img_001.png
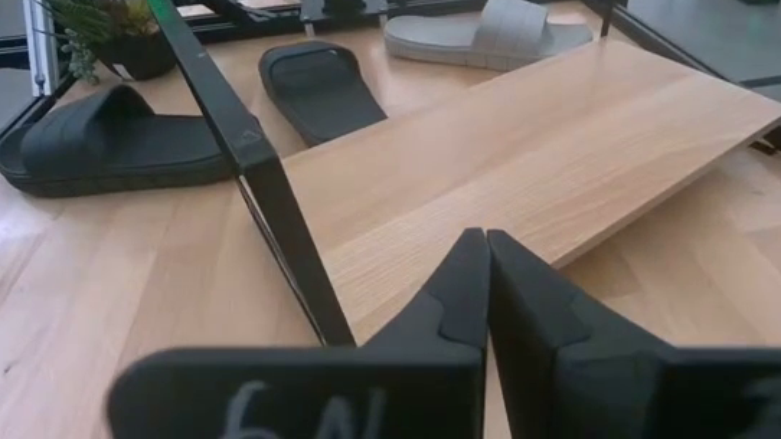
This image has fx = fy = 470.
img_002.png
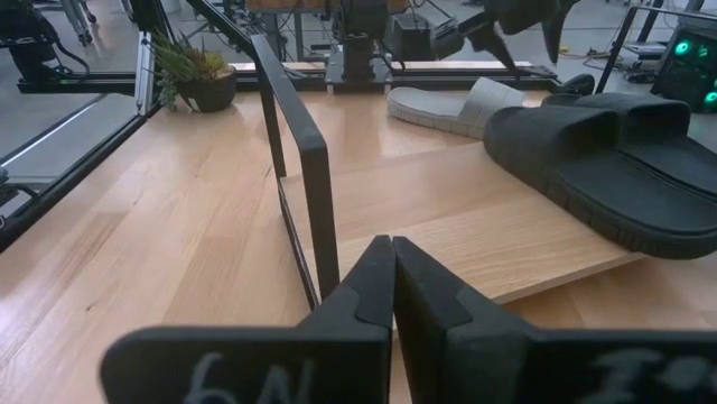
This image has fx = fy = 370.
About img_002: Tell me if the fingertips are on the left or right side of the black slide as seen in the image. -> Left
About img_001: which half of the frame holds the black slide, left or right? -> Left
